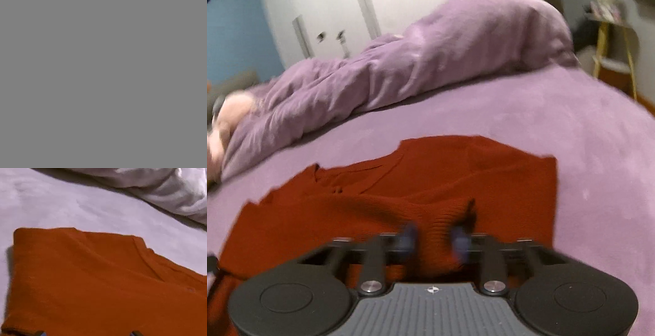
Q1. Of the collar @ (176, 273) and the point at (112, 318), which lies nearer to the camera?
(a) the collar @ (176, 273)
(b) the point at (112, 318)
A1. b

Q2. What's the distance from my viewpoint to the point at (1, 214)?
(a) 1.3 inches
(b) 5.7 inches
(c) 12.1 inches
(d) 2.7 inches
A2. c

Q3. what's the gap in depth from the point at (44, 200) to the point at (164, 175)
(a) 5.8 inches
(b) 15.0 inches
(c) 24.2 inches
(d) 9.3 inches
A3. a

